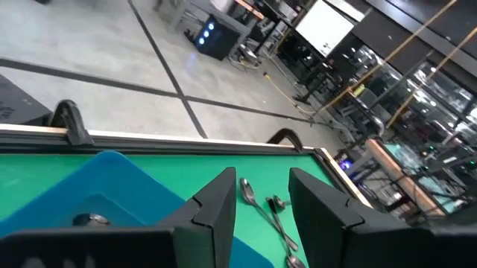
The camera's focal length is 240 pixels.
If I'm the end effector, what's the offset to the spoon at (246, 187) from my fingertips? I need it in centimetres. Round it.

0 cm to the left; 19 cm down; 30 cm forward

